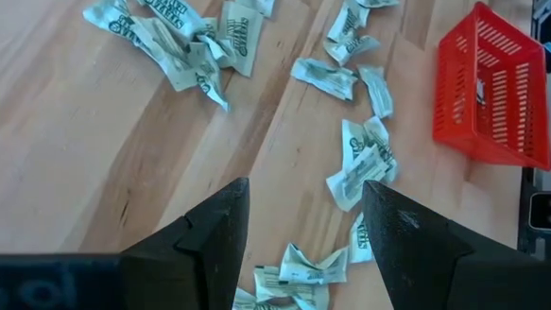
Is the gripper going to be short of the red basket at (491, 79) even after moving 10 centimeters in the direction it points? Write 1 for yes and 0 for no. 1
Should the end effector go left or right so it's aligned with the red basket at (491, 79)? right
